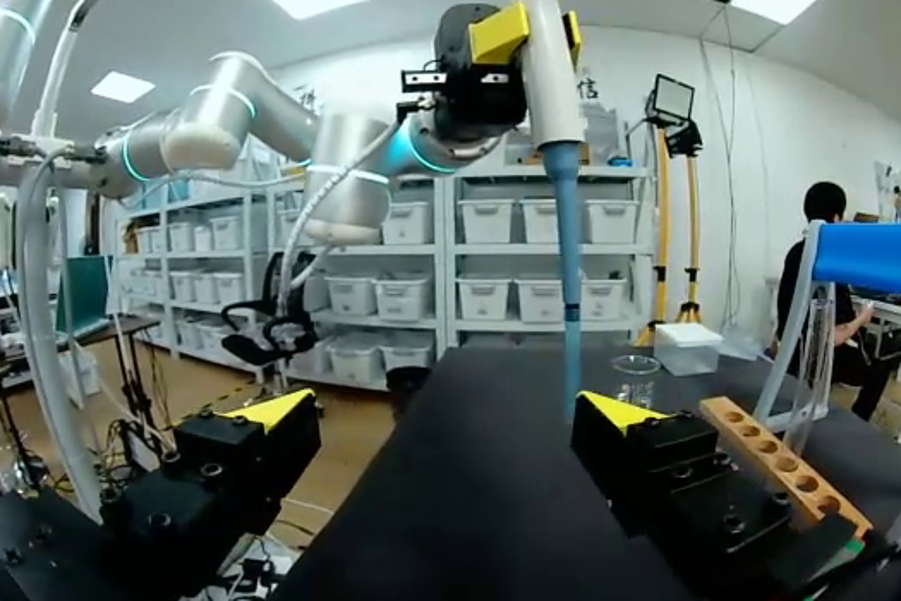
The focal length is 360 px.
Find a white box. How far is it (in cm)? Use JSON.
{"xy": [488, 218], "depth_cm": 191.0}
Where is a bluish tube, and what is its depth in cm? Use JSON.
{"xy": [562, 155], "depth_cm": 15.9}
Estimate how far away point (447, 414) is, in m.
0.482
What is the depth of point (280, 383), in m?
1.917
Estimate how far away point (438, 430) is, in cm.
43.5
